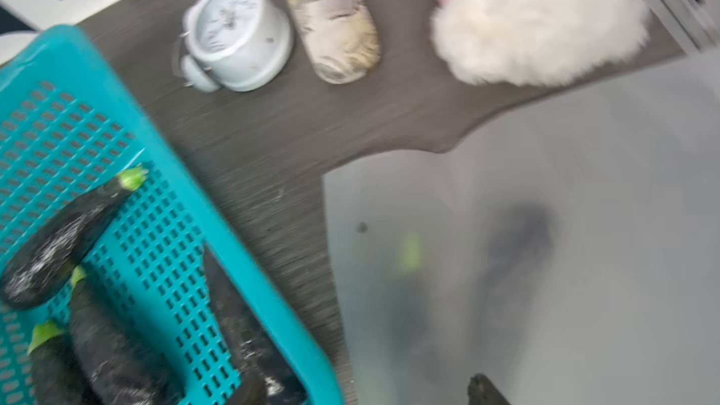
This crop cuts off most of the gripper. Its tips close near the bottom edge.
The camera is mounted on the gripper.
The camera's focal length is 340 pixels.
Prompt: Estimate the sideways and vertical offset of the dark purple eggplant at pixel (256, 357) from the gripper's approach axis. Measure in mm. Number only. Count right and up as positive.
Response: [-78, -97]

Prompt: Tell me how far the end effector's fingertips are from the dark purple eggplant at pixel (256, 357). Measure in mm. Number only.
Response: 154

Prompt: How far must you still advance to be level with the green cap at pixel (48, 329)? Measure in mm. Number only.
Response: 155

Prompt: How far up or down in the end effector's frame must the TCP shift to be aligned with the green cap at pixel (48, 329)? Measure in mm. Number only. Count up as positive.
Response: -145

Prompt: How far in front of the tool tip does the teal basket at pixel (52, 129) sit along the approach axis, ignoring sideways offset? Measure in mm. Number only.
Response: 216

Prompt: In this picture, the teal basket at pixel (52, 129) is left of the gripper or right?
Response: left

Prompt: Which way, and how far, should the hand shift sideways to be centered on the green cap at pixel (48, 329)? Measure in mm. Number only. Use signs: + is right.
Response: -292

